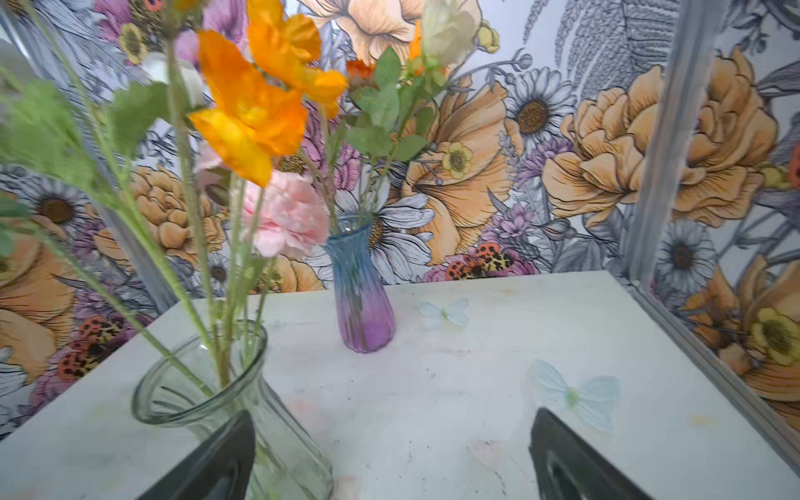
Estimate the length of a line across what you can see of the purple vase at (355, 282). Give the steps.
True size ≈ 7.9 cm
Edges: (334, 287), (380, 278)
Apparent size = √((380 − 334)² + (287 − 278)²) = 47 px
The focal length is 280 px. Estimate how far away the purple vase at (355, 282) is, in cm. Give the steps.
Distance = focal length × true size ÷ apparent size = 280 × 7.9 ÷ 47 = 47.1 cm
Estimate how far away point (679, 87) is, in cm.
44.0
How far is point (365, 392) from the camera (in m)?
0.427
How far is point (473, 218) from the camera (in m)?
0.604
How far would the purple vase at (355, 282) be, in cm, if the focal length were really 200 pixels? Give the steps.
Distance = focal length × true size ÷ apparent size = 200 × 7.9 ÷ 47 = 33.6 cm
